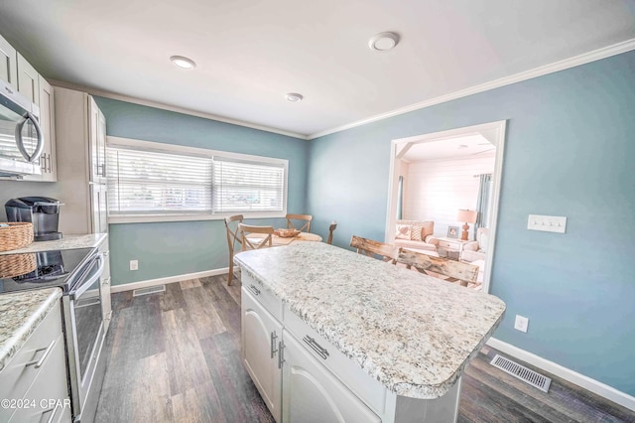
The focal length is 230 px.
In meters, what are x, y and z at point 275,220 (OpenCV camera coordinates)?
(-0.75, 0.17, 4.12)

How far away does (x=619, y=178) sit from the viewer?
5.15 feet

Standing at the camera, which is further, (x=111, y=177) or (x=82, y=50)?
(x=111, y=177)

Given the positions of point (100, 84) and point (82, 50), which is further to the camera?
point (100, 84)

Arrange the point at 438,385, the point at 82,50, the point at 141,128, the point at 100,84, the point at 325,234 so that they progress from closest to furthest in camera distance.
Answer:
the point at 438,385
the point at 82,50
the point at 100,84
the point at 141,128
the point at 325,234

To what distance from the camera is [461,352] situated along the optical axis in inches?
26.8

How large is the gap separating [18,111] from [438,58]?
271 centimetres

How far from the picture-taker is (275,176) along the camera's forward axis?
407 centimetres

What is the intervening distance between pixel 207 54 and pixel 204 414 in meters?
2.49

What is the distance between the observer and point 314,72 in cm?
205

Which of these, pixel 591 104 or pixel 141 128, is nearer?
pixel 591 104

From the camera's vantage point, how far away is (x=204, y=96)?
104 inches

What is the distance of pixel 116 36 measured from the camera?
64.1 inches

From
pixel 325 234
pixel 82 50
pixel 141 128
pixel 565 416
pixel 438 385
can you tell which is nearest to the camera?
pixel 438 385

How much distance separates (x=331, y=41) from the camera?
1.61 m

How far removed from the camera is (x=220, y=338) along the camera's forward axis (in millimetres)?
2102

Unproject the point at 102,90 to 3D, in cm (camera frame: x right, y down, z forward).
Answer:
(-235, -132, 254)

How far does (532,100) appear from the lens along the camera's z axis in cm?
189

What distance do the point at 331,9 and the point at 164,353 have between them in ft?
8.92

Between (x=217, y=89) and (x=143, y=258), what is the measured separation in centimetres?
230

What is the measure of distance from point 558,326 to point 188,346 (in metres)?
2.99

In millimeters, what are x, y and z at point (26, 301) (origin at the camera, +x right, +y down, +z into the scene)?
(-1051, 324, 840)

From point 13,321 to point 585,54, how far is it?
329 centimetres
